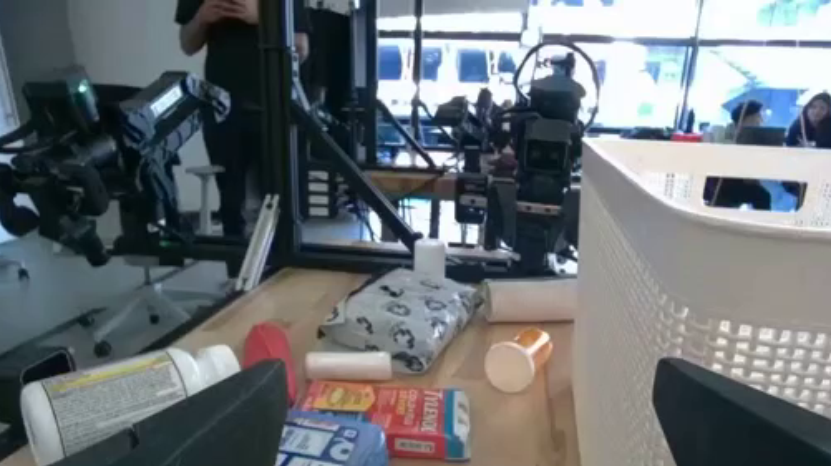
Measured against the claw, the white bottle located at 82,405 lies left.
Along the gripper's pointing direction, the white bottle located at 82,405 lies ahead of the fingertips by 8.6 inches.
